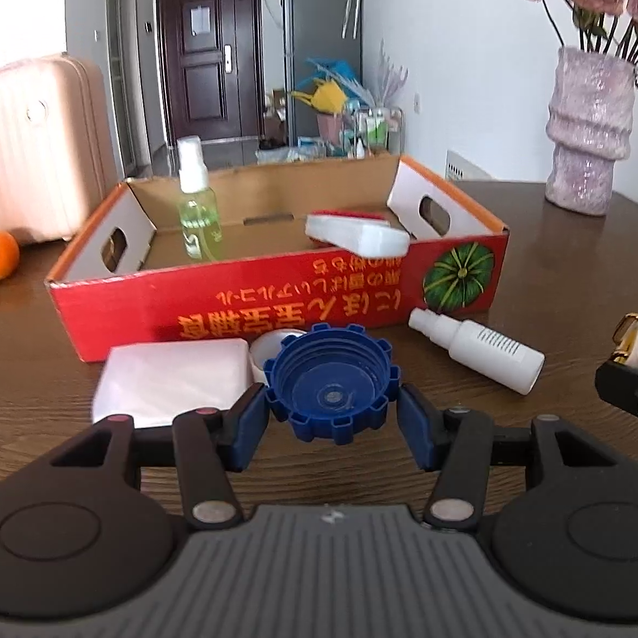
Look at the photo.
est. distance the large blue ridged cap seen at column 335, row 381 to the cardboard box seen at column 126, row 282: 15.6 cm
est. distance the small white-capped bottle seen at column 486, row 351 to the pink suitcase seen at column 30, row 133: 51.4 cm
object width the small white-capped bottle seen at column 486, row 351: 2.8 cm
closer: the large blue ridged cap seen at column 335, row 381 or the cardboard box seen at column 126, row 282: the large blue ridged cap
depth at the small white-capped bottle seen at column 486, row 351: 24.1 cm
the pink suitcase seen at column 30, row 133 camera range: 34.9 cm
